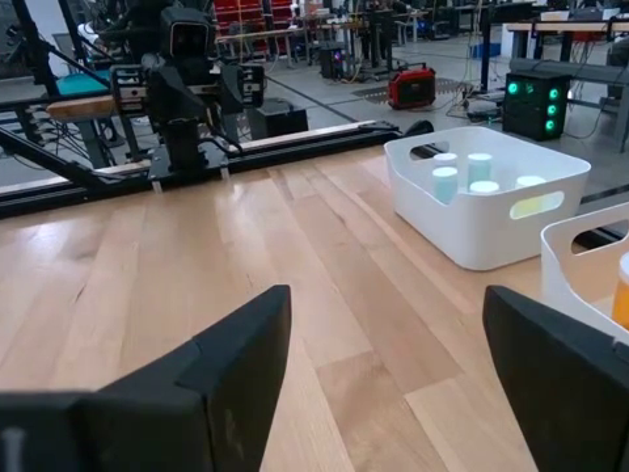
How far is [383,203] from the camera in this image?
55.4cm

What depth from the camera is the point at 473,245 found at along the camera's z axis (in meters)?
0.371

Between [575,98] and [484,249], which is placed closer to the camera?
[484,249]

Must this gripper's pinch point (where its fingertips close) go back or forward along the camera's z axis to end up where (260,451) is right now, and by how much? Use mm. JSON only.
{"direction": "back", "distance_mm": 22}

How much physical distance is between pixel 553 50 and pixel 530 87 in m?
0.508

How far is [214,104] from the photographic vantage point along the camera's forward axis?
56.2 cm

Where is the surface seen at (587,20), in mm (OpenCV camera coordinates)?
(1429, -1130, 2102)

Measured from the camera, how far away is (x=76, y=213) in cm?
65.4

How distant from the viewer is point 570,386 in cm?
6.7

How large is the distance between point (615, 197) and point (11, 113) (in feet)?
8.854

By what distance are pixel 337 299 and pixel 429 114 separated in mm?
3227

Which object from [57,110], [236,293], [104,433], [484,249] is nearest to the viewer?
[104,433]

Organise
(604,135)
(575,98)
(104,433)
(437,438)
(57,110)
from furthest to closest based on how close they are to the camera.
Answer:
(575,98)
(604,135)
(57,110)
(437,438)
(104,433)

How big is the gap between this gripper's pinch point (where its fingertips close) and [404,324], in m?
0.243

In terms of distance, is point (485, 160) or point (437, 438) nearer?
point (437, 438)

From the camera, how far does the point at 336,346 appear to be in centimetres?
32.7

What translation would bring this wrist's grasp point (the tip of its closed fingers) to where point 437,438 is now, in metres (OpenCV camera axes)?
(0.053, 0.101, 0.138)

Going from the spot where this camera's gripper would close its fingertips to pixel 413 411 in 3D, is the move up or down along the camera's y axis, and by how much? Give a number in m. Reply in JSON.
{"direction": "down", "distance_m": 0.093}

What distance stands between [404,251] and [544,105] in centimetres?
278.4

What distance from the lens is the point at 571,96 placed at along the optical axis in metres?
3.213

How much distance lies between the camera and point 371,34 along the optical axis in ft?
13.818

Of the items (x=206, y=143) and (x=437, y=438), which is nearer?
(x=437, y=438)

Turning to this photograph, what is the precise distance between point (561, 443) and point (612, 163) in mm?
2834

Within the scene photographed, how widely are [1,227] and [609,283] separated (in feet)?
2.458

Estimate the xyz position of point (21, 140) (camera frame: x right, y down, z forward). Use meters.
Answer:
(-0.377, -0.123, 0.578)

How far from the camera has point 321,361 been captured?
1.037 feet

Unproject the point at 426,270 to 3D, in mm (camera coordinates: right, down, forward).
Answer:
(109, 34, 404)
